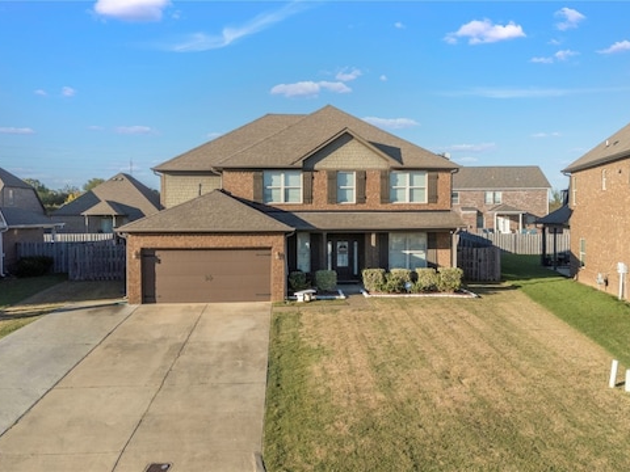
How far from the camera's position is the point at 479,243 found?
96.5ft

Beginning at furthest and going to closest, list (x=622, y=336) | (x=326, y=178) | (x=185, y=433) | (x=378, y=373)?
(x=326, y=178) > (x=622, y=336) > (x=378, y=373) > (x=185, y=433)

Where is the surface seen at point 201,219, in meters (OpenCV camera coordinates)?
(-4.13, -0.60, 19.04)

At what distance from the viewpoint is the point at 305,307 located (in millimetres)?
17875

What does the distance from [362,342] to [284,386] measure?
3581mm

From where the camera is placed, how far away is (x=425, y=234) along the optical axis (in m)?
22.3

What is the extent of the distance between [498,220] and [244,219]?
40.7m

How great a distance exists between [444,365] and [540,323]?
5560 millimetres

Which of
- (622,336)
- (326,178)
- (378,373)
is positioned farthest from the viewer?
(326,178)

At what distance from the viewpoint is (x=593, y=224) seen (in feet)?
72.3

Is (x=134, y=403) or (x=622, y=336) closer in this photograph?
(x=134, y=403)

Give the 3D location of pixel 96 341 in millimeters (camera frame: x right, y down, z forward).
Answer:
(-5875, 2845, 14184)

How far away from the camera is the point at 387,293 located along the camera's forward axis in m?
20.2

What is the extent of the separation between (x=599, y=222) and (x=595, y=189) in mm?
1657

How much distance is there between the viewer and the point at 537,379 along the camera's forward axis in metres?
11.0

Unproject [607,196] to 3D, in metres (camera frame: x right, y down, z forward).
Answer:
(12.04, -1.65, 20.79)

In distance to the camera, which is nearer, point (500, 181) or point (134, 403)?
point (134, 403)

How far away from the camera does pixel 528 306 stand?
18.3m

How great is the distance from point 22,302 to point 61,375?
31.4 feet

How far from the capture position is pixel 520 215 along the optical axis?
5161 centimetres

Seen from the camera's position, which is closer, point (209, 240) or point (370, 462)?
point (370, 462)

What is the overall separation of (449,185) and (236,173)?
9.43m

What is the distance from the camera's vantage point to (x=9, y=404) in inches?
402
